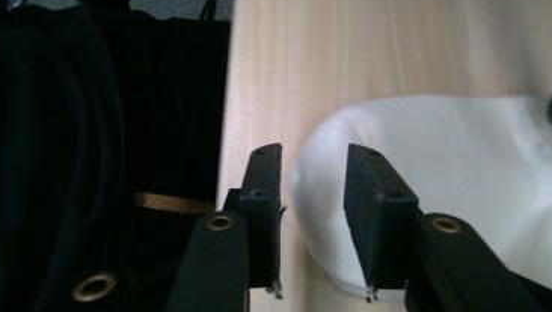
Need depth of the dark garment at pixel (53, 152) from the camera.
Answer:
Around 188 mm.
Between the spot at (171, 59) and the spot at (417, 107), what's closest to the camera?
Answer:
It's the spot at (417, 107).
What's the depth of the spot at (291, 24) in this frame?
Answer:
166 mm or so.
